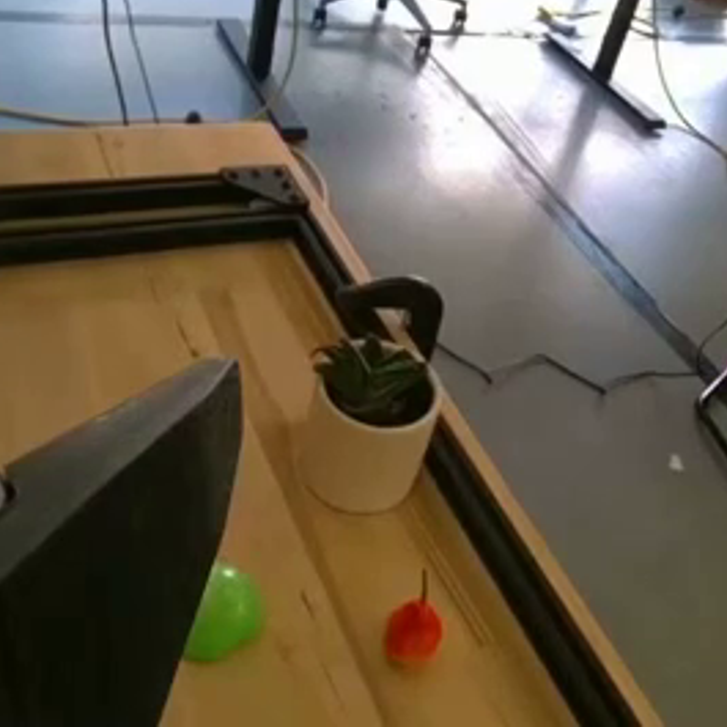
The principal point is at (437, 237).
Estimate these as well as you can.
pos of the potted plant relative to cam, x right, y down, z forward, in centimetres (-4.7, 10.1, 50.9)
